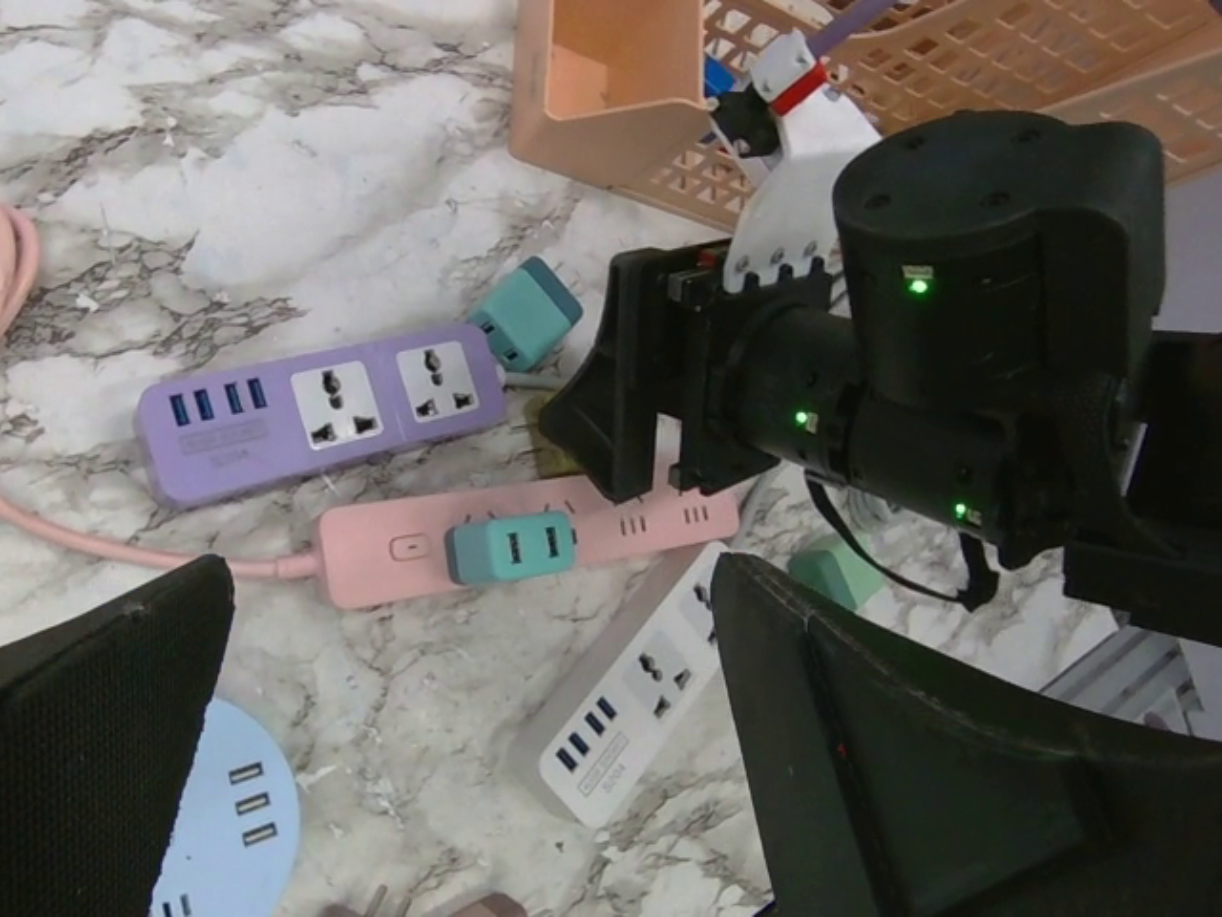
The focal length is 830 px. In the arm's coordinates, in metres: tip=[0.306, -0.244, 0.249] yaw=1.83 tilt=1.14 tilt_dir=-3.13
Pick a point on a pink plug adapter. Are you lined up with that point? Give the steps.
Pink plug adapter: at (382, 554)
Going straight down, the gripper lands at: (234, 613)
Gap right in the picture ≈ 0.055 m
Gap up in the picture ≈ 0.025 m
Picture right, in the arm's axes = (cos(yaw), sin(yaw)) = (cos(1.83), sin(1.83)) = (-0.256, 0.967)
Picture up, in the arm's axes = (-sin(yaw), cos(yaw)) = (-0.967, -0.256)
Move = gap right × picture right + gap up × picture up = 0.055 × (-0.256, 0.967) + 0.025 × (-0.967, -0.256) = (-0.038, 0.047) m
New position = tip + move = (0.306, -0.244) + (-0.038, 0.047) = (0.268, -0.197) m
Length of the move = √((-0.038)² + 0.047²) = 0.060 m
Lined up (within 0.02 m)? 0.060 ≥ 0.02, so no
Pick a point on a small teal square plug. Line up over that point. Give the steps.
Small teal square plug: at (512, 549)
Going straight down, the gripper lands at: (234, 613)
Gap right in the picture ≈ 0.094 m
Gap up in the picture ≈ 0.025 m
Picture right, in the arm's axes = (cos(yaw), sin(yaw)) = (cos(1.83), sin(1.83)) = (-0.256, 0.967)
Picture up, in the arm's axes = (-sin(yaw), cos(yaw)) = (-0.967, -0.256)
Move = gap right × picture right + gap up × picture up = 0.094 × (-0.256, 0.967) + 0.025 × (-0.967, -0.256) = (-0.048, 0.084) m
New position = tip + move = (0.306, -0.244) + (-0.048, 0.084) = (0.258, -0.160) m
Length of the move = √((-0.048)² + 0.084²) = 0.097 m
Already lined up (within 0.02 m)? 0.097 ≥ 0.02, so no
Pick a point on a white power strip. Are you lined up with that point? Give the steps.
White power strip: at (590, 740)
Going straight down, the gripper lands at: (234, 613)
Gap right in the picture ≈ 0.158 m
Gap up in the picture ≈ -0.059 m
Picture right, in the arm's axes = (cos(yaw), sin(yaw)) = (cos(1.83), sin(1.83)) = (-0.256, 0.967)
Picture up, in the arm's axes = (-sin(yaw), cos(yaw)) = (-0.967, -0.256)
Move = gap right × picture right + gap up × picture up = 0.158 × (-0.256, 0.967) + (-0.059) × (-0.967, -0.256) = (0.017, 0.168) m
New position = tip + move = (0.306, -0.244) + (0.017, 0.168) = (0.323, -0.076) m
Length of the move = √(0.017² + 0.168²) = 0.169 m
Lined up (within 0.02 m)? 0.169 ≥ 0.02, so no
